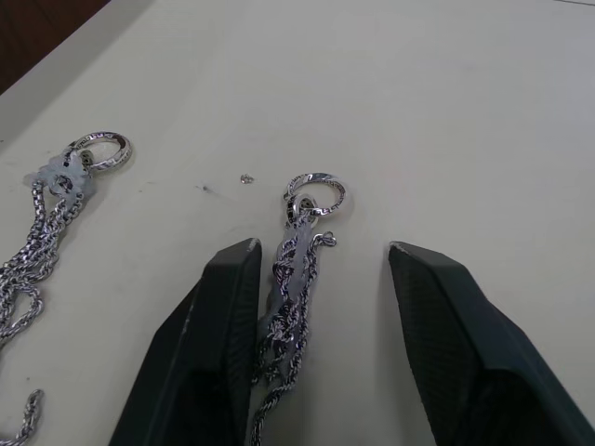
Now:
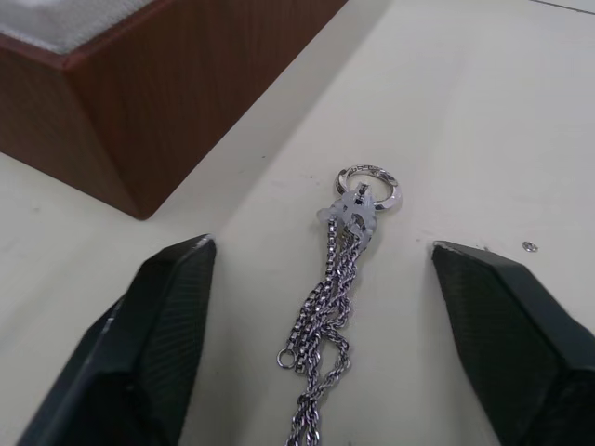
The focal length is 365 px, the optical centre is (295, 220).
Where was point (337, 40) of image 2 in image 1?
[109, 25]
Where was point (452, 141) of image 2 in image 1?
[200, 102]
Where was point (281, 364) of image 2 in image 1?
out of view
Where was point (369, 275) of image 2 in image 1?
[87, 231]
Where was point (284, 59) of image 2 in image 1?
[42, 48]
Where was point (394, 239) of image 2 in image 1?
[120, 196]
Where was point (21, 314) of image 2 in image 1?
out of view
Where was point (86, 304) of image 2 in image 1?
out of view
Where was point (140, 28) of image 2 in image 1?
out of view
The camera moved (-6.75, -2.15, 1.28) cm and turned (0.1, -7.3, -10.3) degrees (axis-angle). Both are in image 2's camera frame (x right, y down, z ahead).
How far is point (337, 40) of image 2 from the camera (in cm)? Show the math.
Match in image 1: (109, 25)
Lens distortion: small
With the camera's turn undone = (109, 25) rotated by (-0.1, 7.3, 10.3) degrees = (199, 11)
Parallax in x = 199 − 337 = -138 px
Pixels from centre = 199 − 295 = -96 px
Depth = (focal length × move right − pixels from centre × move ahead) / parallax = (365 × (-6.75) − (-96) × 1.28) / (-138) = (-2463.75 − (-122.88)) / (-138) = -2340.87 / (-138) = 17.0 cm
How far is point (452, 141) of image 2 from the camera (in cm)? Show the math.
Match in image 1: (200, 102)
Lens distortion: small
With the camera's turn undone = (200, 102) rotated by (-0.1, 7.3, 10.3) degrees = (270, 94)
Parallax in x = 270 − 452 = -182 px
Pixels from centre = 270 − 295 = -25 px
Depth = (focal length × move right − pixels from centre × move ahead) / parallax = (365 × (-6.75) − (-25) × 1.28) / (-182) = (-2463.75 − (-32)) / (-182) = -2431.75 / (-182) = 13.4 cm
